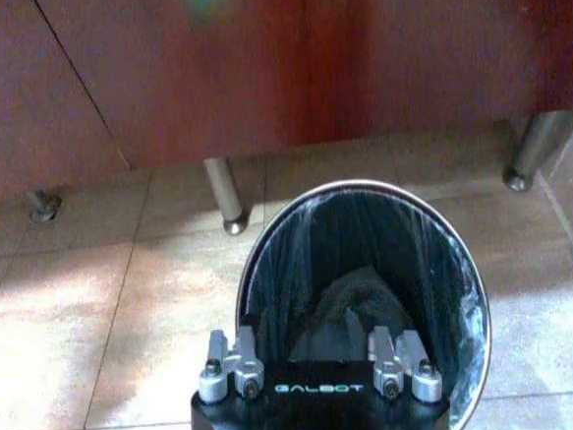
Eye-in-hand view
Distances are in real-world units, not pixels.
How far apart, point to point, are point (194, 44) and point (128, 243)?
45.4cm
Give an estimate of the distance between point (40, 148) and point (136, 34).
24.9cm
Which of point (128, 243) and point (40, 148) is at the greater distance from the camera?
Point (128, 243)
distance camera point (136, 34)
41.1cm
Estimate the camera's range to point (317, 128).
50.4cm
